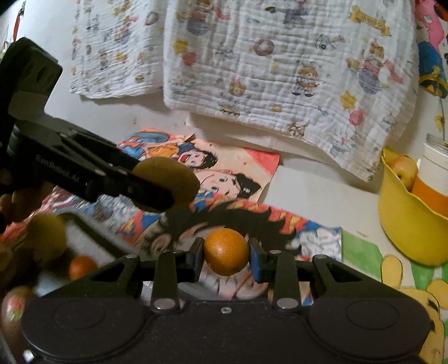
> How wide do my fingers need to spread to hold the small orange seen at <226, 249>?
~2.9 cm
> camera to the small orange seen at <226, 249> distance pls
~12.6 cm
